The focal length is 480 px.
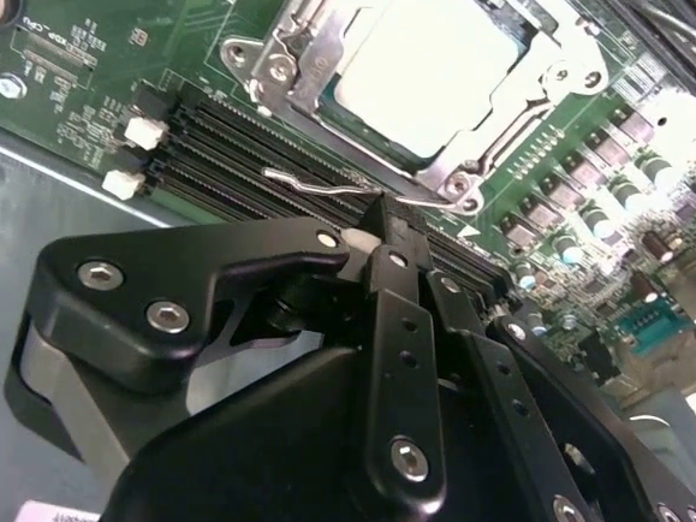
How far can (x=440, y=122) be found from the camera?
148 mm

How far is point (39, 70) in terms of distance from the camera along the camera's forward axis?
0.467 feet

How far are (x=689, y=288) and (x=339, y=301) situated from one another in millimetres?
155

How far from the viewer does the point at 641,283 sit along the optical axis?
19.7 cm

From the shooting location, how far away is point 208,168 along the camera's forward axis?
0.161m

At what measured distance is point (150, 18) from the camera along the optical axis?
0.134m

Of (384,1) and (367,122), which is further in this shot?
(367,122)

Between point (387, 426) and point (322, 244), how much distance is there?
53mm

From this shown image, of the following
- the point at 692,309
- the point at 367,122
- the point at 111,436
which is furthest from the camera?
the point at 692,309

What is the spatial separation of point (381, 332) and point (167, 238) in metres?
0.043

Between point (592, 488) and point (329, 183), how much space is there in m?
0.117

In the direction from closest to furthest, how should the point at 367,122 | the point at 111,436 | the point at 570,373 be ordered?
the point at 111,436, the point at 570,373, the point at 367,122

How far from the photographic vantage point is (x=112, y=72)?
0.470ft

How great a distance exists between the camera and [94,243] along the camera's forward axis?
7.8 centimetres

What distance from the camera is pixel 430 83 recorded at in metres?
0.140

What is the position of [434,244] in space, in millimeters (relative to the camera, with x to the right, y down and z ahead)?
(33, -6, 184)

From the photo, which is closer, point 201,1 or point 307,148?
point 201,1

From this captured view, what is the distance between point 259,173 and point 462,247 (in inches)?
3.28

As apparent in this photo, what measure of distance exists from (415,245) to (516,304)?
70mm

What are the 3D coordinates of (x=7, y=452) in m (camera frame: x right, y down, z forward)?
(-0.071, 0.040, 0.101)

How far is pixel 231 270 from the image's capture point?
9.0cm

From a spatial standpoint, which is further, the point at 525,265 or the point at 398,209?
the point at 525,265

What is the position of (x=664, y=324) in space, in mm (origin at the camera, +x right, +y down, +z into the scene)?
(140, 28, 206)
